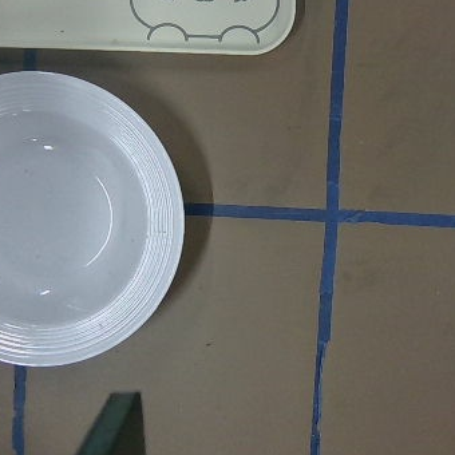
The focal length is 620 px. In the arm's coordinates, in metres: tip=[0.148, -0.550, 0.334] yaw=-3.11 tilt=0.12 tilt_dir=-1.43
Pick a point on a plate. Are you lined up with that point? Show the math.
Plate: pixel (36, 210)
Where the gripper would land: (305, 251)
Error right in the picture ≈ -0.212 m
Error up in the picture ≈ 0.038 m
Picture right, in the arm's axes = (cos(yaw), sin(yaw)) = (cos(-3.11), sin(-3.11)) = (-1.000, -0.032)
Picture up, in the arm's axes = (-sin(yaw), cos(yaw)) = (0.032, -1.000)
Move = error right × picture right + error up × picture up = -0.212 × (-1.000, -0.032) + 0.038 × (0.032, -1.000) = (0.213, -0.031) m
Goal = tip + move = (0.148, -0.550) + (0.213, -0.031) = (0.361, -0.581) m
Length of the move = √(0.213² + (-0.031)²) = 0.215 m
Lined up (within 0.02 m)? 0.215 ≥ 0.02, so no
